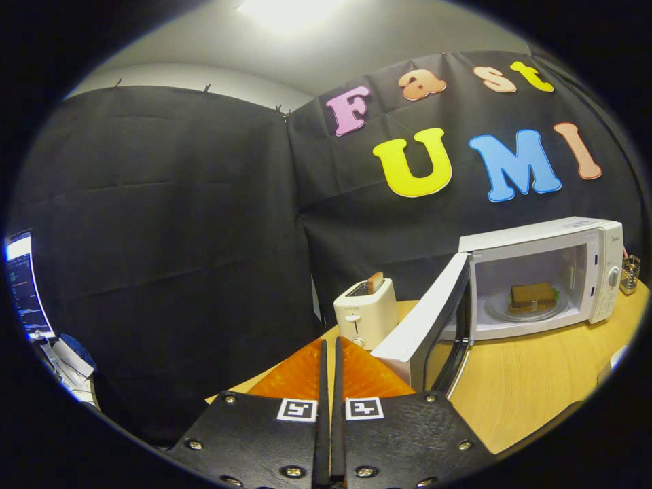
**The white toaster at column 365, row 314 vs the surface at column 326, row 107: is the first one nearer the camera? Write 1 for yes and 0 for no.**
1

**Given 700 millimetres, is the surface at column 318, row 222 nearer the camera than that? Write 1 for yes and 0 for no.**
0

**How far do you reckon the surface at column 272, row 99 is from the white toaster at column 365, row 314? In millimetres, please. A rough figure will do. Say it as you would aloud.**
Two thousand seventy-one millimetres

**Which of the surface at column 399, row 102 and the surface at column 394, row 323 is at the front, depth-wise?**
The surface at column 394, row 323

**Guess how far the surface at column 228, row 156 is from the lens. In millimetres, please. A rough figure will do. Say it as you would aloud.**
Eight hundred sixty-nine millimetres

